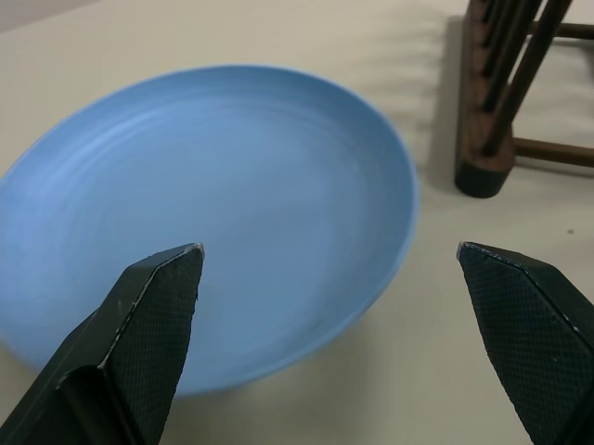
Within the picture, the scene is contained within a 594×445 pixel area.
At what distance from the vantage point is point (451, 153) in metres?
0.215

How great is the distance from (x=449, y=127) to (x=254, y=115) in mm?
123

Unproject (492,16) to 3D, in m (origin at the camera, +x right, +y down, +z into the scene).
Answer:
(0.135, -0.145, 0.251)

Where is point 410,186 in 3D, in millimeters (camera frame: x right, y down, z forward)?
(48, -16, 154)

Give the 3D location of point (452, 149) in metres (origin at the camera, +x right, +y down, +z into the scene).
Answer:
(0.092, -0.044, 0.216)

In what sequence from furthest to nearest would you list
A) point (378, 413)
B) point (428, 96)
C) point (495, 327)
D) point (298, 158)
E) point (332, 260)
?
point (428, 96) > point (298, 158) > point (332, 260) > point (378, 413) > point (495, 327)

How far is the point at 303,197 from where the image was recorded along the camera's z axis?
0.182 metres

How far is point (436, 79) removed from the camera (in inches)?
10.57

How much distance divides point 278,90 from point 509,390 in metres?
0.201

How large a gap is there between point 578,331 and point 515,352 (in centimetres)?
1.8

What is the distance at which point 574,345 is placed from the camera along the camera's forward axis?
61mm

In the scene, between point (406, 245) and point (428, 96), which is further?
point (428, 96)

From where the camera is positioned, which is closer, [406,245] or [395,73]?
[406,245]

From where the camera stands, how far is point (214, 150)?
21.4 centimetres

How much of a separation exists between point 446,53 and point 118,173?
0.855 ft

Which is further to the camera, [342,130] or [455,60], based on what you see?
[455,60]

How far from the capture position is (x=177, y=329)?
8.3 cm

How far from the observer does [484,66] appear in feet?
0.732

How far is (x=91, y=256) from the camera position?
17.2cm

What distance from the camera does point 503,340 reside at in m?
0.082

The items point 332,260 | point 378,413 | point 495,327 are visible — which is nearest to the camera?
point 495,327

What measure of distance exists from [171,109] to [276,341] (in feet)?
0.556

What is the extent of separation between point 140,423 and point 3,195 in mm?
162
